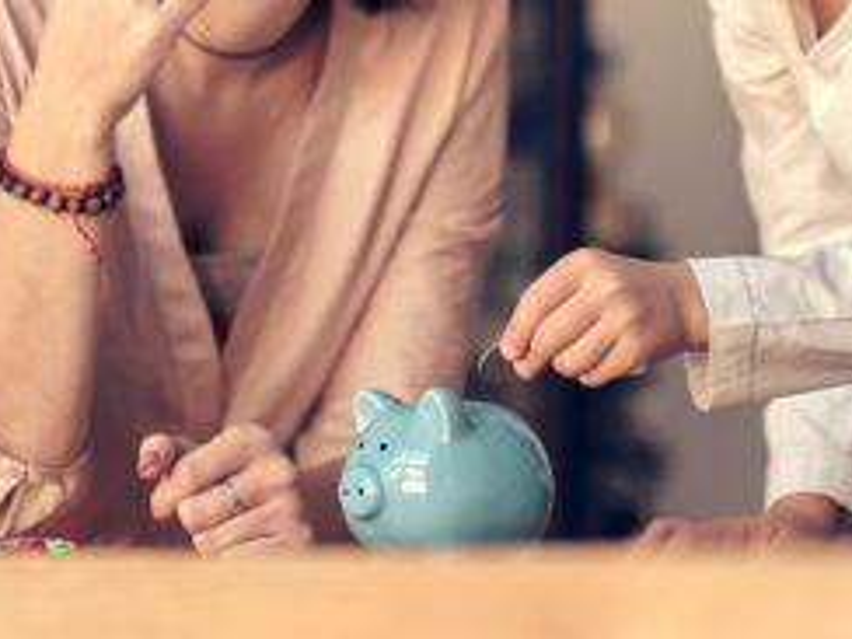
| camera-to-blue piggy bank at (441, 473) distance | 1.83 meters |
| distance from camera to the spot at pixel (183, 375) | 2.47 meters |
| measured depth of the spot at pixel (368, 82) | 2.48 meters |
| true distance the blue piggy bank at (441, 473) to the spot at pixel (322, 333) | 0.65 meters |
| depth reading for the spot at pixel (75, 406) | 2.37 meters |
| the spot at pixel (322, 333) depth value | 2.46 meters |
